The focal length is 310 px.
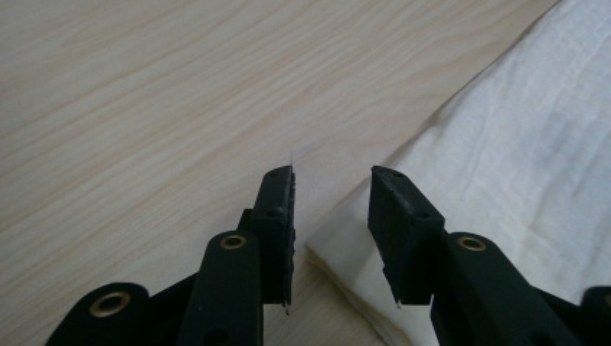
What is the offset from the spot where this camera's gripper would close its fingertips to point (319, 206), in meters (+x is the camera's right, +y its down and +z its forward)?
(-0.004, 0.008, 0.024)

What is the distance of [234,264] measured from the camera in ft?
0.201

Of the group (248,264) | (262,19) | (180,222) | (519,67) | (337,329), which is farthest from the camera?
(262,19)

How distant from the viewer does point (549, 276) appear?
0.393ft

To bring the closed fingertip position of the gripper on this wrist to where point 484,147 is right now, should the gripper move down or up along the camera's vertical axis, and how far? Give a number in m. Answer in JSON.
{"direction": "up", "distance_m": 0.018}

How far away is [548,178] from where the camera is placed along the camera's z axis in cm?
14.0

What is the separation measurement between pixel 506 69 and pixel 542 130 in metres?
0.042

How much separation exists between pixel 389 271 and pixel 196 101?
0.133 m

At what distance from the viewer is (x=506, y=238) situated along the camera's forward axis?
0.418ft

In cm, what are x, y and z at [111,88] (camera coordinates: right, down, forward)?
(-10.8, -4.7, 17.4)

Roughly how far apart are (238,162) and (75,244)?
0.252ft

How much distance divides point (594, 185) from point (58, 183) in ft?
0.804

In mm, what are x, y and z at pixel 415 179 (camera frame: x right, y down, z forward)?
(51, 3, 141)

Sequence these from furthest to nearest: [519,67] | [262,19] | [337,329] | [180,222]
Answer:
[262,19], [519,67], [180,222], [337,329]

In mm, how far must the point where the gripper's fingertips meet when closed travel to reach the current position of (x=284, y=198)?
34

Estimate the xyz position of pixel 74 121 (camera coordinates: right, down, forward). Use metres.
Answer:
(-0.122, -0.027, 0.164)

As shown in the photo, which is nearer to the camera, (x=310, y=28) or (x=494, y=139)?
(x=494, y=139)

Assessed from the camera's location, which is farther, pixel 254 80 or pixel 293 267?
pixel 254 80

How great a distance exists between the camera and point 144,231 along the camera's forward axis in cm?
13.4

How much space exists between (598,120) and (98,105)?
0.849 ft

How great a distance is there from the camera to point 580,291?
0.117 m

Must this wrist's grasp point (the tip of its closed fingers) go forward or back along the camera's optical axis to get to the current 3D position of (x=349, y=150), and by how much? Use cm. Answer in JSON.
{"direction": "forward", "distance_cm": 3.8}

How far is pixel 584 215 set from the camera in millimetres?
131

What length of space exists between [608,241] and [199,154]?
0.179 metres

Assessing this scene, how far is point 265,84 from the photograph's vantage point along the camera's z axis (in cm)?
17.2

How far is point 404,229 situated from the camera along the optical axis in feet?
0.247

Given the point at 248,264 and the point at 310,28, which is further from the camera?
the point at 310,28
